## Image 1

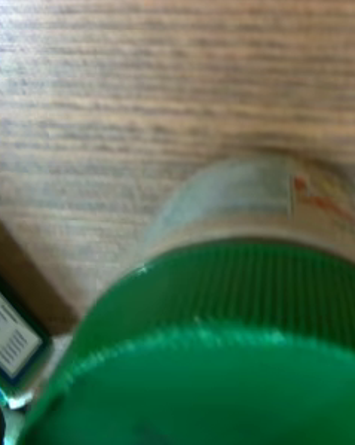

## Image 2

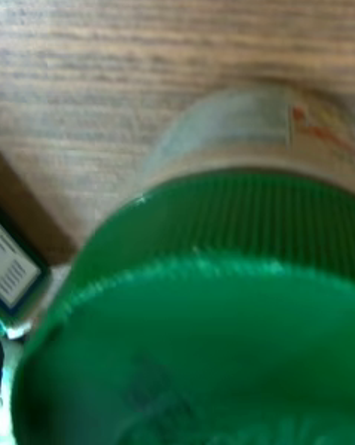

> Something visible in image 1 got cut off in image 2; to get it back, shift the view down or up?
Up.
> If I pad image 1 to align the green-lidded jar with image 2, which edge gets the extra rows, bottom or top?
Bottom.
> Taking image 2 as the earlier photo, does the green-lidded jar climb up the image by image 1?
No.
